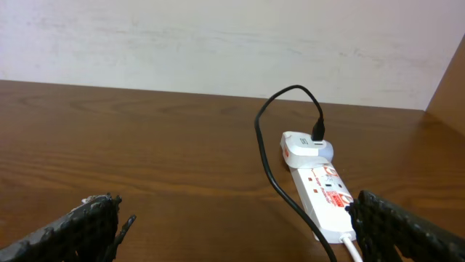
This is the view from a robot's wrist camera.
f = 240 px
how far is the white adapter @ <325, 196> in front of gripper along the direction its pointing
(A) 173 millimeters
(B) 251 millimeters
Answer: (A)
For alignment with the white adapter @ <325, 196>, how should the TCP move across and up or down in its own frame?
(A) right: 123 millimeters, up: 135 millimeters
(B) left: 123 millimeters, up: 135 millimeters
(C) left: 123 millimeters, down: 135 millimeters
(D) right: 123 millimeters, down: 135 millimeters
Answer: (D)
